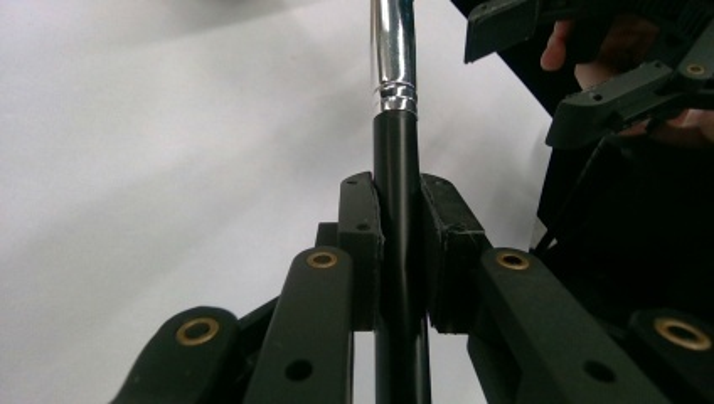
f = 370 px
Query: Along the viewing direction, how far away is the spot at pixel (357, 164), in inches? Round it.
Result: 9 in.
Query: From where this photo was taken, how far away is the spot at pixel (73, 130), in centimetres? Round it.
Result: 15 cm.
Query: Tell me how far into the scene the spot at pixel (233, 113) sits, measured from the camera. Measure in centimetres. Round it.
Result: 20 cm.
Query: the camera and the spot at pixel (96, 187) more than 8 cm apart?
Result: Yes.
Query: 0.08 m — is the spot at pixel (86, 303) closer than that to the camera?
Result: No.
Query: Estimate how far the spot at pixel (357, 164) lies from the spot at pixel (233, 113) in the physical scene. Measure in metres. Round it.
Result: 0.08 m.
